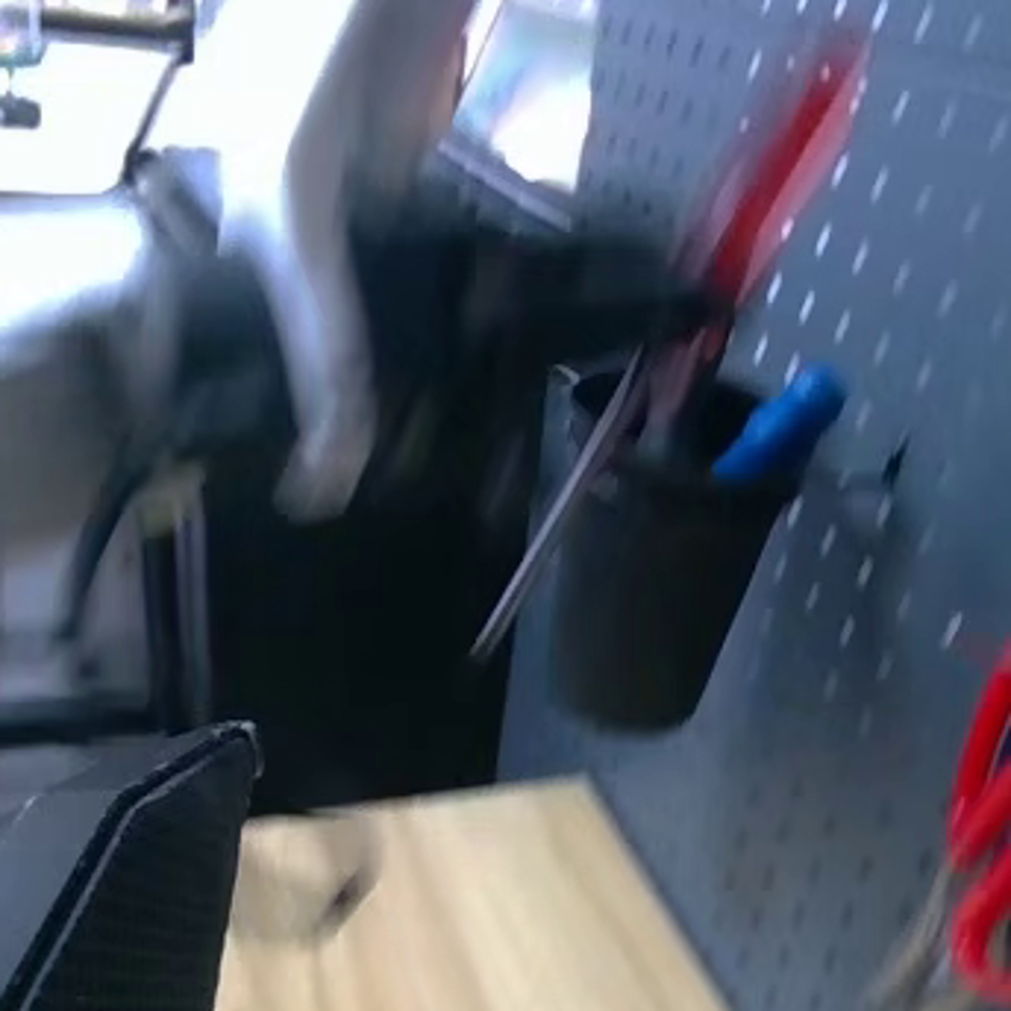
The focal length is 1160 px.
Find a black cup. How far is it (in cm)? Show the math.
Position in the image: (665, 545)
Endpoints: (578, 514), (746, 592)
Size in the image = sqrt((746 - 578)**2 + (592 - 514)**2) = 185 px
Actual size ~ 6.4 cm
Distance = focal length * actual size / size in the image = 1160 * 6.4 / 185 = 40.1 cm
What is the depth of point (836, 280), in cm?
40.0
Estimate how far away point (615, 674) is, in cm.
41.0
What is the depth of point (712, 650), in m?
0.410
